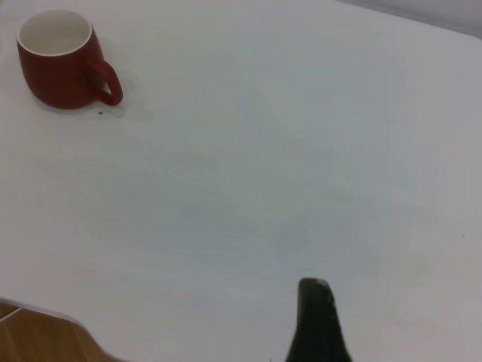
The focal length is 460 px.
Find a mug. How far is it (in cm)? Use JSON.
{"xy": [68, 73], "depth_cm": 51.6}
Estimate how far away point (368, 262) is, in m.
0.500
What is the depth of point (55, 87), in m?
0.528
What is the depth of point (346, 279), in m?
0.488
